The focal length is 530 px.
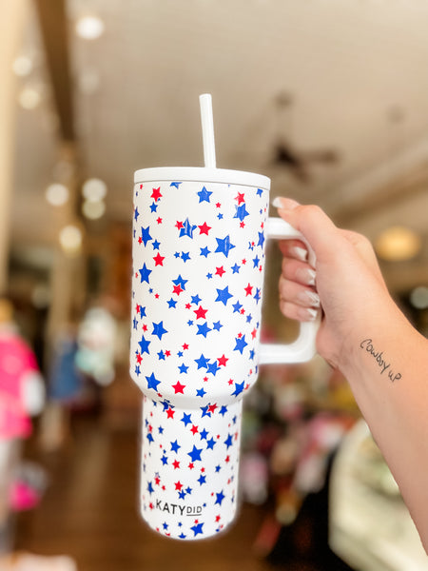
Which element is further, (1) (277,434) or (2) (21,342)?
(1) (277,434)

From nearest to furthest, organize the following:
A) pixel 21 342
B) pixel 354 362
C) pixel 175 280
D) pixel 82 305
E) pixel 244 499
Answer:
pixel 175 280, pixel 354 362, pixel 21 342, pixel 244 499, pixel 82 305

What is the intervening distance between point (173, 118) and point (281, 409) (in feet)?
6.84

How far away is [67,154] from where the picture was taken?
14.6 feet

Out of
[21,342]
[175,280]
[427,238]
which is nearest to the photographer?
[175,280]

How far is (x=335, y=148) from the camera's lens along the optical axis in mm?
4148

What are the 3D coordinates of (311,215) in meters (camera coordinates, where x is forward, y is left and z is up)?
(0.49, -0.09, 0.06)

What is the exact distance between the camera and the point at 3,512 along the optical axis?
253 cm

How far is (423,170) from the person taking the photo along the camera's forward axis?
4.18 m

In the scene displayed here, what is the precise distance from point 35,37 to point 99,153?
171 centimetres

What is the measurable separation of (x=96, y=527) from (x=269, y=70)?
9.39 ft

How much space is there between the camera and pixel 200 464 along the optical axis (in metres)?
0.46

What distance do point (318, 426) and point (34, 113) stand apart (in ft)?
8.97

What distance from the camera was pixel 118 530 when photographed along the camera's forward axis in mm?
3059

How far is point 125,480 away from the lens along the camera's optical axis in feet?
13.0

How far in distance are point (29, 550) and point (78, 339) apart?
134 inches

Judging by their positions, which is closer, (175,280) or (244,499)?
(175,280)

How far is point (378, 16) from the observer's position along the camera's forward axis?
2.52m

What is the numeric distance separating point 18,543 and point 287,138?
10.3 ft

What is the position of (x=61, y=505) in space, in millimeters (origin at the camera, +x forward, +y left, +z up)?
(3359, 974, -1405)

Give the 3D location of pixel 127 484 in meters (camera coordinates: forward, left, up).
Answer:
(3.85, 0.63, -1.46)

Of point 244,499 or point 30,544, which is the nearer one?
point 30,544

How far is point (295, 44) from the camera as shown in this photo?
9.22 ft
